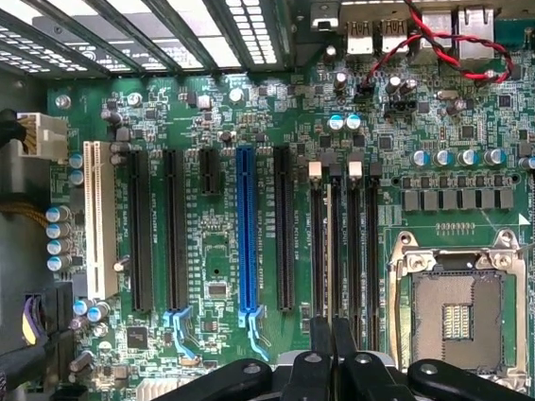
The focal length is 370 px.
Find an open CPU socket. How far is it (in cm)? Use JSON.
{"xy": [458, 309], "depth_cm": 20.7}
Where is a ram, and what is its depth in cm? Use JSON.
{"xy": [327, 235], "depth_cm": 20.8}
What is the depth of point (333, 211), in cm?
20.8
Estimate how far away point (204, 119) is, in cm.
21.1
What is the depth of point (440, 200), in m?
0.204
